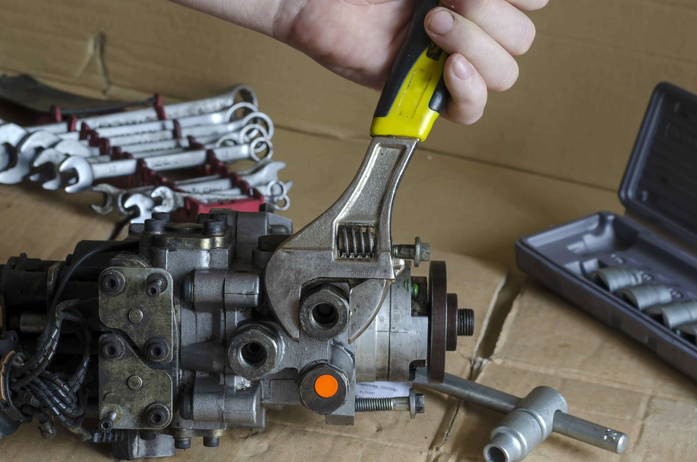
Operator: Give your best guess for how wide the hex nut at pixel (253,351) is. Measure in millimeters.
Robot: 31 mm.
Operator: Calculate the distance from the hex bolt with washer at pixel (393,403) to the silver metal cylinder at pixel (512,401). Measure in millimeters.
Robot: 85 mm.
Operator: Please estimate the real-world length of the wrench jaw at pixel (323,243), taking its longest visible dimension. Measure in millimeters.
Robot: 127 mm.
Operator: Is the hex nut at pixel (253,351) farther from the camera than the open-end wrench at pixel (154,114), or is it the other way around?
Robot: The open-end wrench.
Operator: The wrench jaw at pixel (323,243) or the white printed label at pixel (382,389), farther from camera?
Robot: The white printed label.
